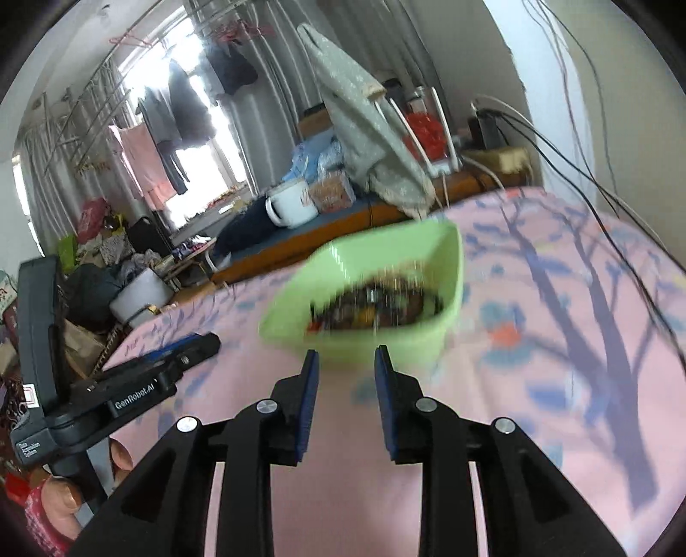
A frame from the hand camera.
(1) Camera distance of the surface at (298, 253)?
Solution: 494 millimeters
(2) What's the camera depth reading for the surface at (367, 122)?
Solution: 350 millimeters
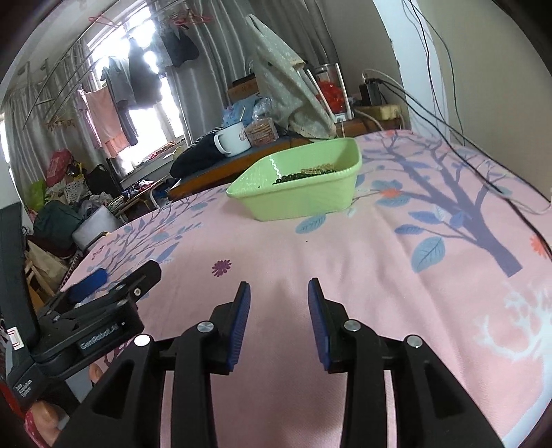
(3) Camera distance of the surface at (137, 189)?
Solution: 1568 millimeters
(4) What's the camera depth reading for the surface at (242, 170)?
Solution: 527 millimeters
